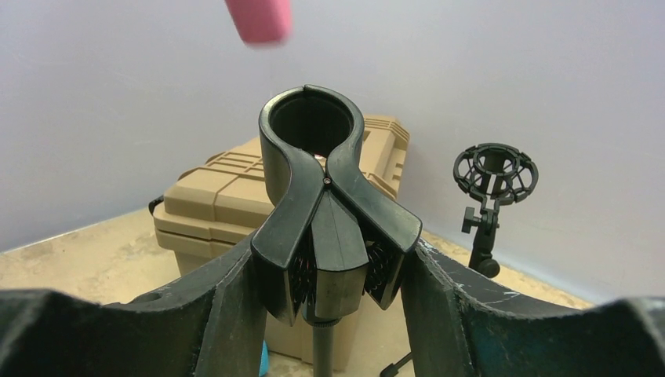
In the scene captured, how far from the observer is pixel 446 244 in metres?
0.658

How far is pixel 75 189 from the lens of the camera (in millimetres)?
669

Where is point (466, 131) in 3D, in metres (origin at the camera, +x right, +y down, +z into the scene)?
(0.232, -0.112, 0.615)

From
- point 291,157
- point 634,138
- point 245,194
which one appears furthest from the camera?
point 634,138

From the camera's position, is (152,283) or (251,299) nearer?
(251,299)

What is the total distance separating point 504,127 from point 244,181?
0.444 metres

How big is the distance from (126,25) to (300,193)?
73.3 centimetres

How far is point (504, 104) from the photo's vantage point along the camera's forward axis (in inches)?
22.02

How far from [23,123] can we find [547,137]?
0.874m

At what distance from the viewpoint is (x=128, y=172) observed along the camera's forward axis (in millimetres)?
732

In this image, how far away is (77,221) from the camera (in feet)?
2.256

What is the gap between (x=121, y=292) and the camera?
1.643ft

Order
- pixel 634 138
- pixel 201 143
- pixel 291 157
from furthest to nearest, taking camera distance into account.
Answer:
pixel 201 143 → pixel 634 138 → pixel 291 157

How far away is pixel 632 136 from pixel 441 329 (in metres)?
0.553

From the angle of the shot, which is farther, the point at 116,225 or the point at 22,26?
the point at 116,225

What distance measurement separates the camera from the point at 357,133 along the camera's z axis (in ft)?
0.448

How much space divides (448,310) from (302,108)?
0.111 metres

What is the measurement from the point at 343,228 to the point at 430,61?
1.956 ft

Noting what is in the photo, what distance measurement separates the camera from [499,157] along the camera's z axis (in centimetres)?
41.4

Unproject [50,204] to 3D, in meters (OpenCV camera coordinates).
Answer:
(-0.554, 0.022, 0.646)

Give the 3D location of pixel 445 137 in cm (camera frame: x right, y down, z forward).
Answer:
(20.2, -10.7, 64.7)

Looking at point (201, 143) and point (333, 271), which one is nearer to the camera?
point (333, 271)

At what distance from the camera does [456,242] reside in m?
0.669
